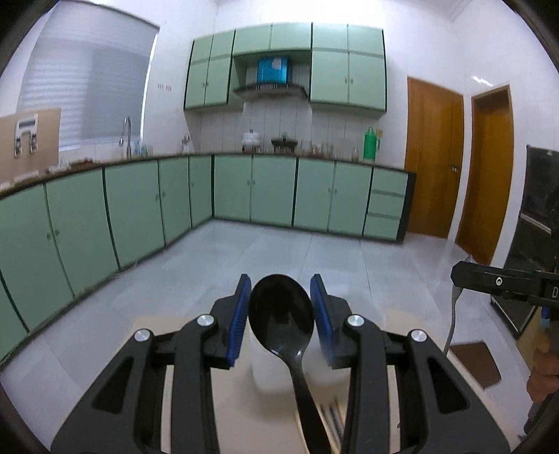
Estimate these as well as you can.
Query: Compared with the surface at (342, 407), is the surface at (454, 202) farther from the camera?
Result: Yes
Query: Could you figure out which of the surface at (284, 92) and the surface at (341, 405) is farther away?
Result: The surface at (284, 92)
Query: Estimate depth: the surface at (311, 305).
Result: About 0.11 metres
Query: Please tell me the depth of the surface at (231, 268) as seen from the camera.
Result: About 1.46 metres
Query: Let me know the depth of the surface at (225, 107).
Result: About 2.22 metres
